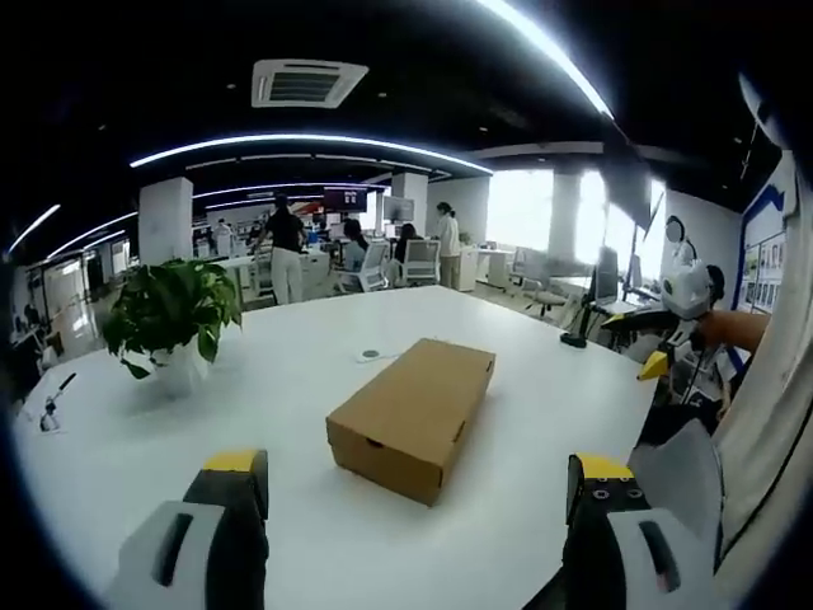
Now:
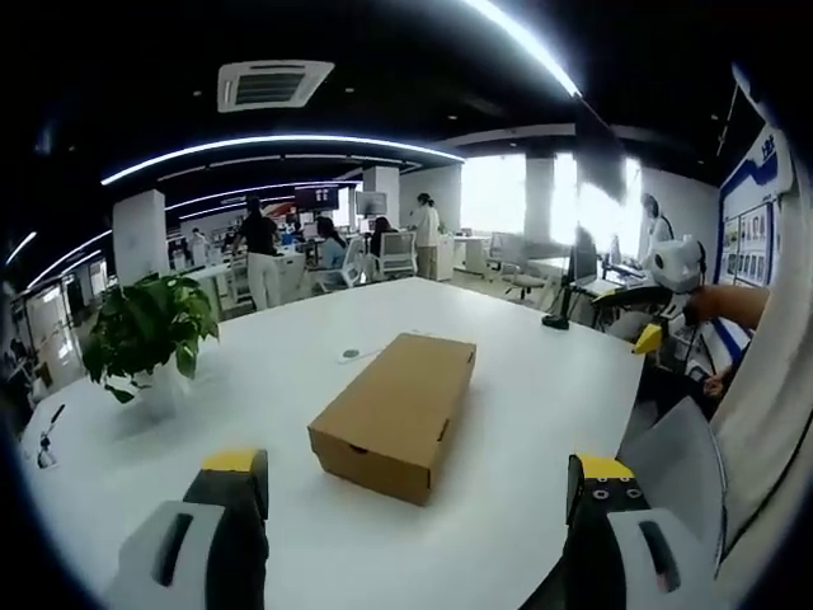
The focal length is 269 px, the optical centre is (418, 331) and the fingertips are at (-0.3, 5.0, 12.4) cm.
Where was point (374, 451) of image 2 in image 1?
[389, 446]
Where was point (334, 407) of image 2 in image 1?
[353, 402]
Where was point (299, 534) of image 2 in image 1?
[307, 527]
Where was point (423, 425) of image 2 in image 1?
[440, 425]
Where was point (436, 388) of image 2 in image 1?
[454, 392]
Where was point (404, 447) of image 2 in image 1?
[420, 445]
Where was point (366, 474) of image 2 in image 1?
[379, 470]
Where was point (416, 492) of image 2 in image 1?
[426, 491]
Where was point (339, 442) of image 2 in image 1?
[356, 435]
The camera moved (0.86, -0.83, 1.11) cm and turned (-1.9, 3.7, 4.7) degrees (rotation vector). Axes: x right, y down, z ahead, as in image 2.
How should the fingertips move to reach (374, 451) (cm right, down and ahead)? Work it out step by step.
Same point in image 1: (389, 446)
Lens distortion: too large to triangulate
Estimated depth ~ 26.4 cm
Right of the camera ~ -4.8 cm
Down from the camera ~ 12.8 cm
From the fingertips = (right, down, depth) - fingertips = (-4.8, 12.8, 26.4) - (-0.3, 5.0, 12.4) = (-4.5, 7.8, 14.0) cm
Between the fingers? no
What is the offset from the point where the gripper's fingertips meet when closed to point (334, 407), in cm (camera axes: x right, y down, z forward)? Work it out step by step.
Same point in image 1: (353, 402)
Lens distortion: small
Without the rotation = (353, 402) rotated by (1.9, -3.7, -4.7) degrees = (341, 400)
Disparity in x = 341 - 334 = 7 px, too small to triangulate
Estimated depth ~ 32.9 cm
Right of the camera ~ -11.0 cm
Down from the camera ~ 9.9 cm
From the fingertips = (right, down, depth) - fingertips = (-11.0, 9.9, 32.9) - (-0.3, 5.0, 12.4) = (-10.7, 4.9, 20.5) cm
Between the fingers? no
